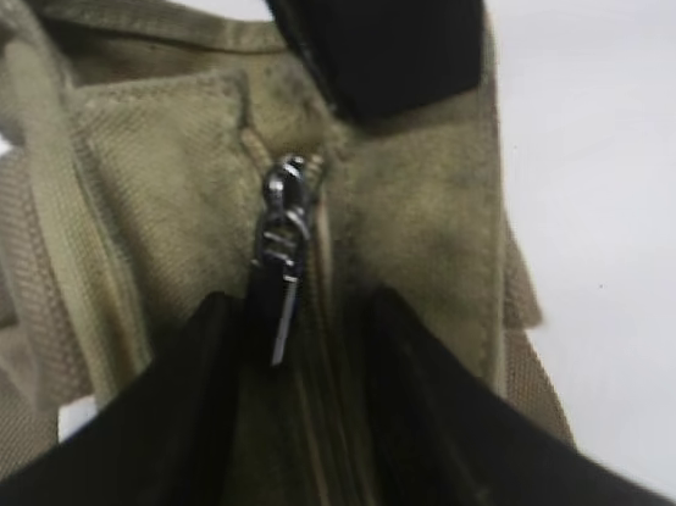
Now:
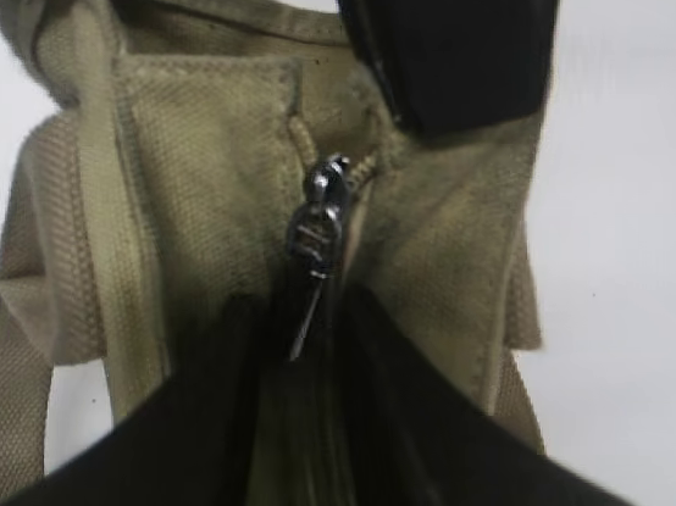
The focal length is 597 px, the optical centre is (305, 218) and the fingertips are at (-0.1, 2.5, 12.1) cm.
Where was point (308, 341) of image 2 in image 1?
[292, 344]
